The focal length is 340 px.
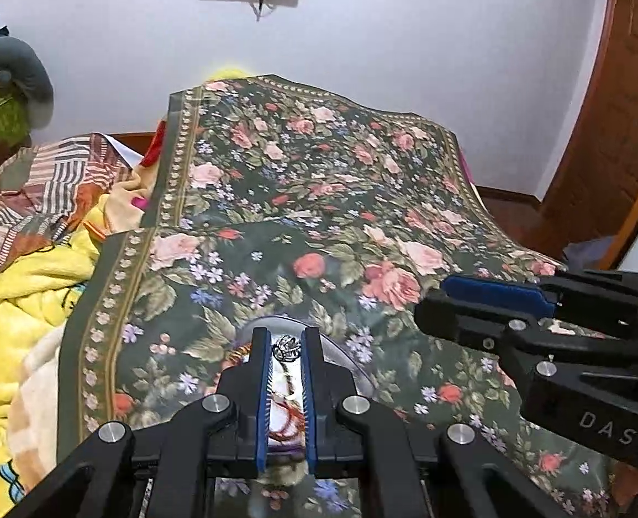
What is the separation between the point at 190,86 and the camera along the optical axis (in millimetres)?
1258

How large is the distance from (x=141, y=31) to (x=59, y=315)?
1.319 m

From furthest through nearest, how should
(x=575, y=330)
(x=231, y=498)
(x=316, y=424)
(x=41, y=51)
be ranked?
1. (x=41, y=51)
2. (x=575, y=330)
3. (x=231, y=498)
4. (x=316, y=424)

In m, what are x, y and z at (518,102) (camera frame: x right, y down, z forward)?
(1.196, -0.904, 1.593)

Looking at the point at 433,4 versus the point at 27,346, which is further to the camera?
the point at 433,4

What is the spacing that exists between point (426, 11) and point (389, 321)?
5.144ft

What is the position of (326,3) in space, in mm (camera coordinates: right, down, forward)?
(56, -1069, 1127)

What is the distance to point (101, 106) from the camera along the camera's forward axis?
3.870 feet

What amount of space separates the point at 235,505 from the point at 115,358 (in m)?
0.134

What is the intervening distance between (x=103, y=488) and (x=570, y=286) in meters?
0.183

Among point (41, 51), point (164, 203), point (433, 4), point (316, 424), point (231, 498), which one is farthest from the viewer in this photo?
point (433, 4)

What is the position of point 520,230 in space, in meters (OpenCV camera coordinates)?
(1.278, -0.174, 1.876)

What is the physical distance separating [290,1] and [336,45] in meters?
0.282

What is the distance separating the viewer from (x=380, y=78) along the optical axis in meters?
1.410

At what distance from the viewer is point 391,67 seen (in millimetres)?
1382

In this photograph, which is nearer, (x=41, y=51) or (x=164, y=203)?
(x=164, y=203)

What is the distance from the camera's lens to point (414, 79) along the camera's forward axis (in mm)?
1439

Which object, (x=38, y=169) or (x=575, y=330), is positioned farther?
(x=38, y=169)

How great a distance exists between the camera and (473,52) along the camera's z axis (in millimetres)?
1368

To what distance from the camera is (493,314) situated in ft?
0.393

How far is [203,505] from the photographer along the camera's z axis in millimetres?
49

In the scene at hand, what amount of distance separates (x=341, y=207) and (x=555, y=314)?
34.2 centimetres

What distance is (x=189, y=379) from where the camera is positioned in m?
0.213
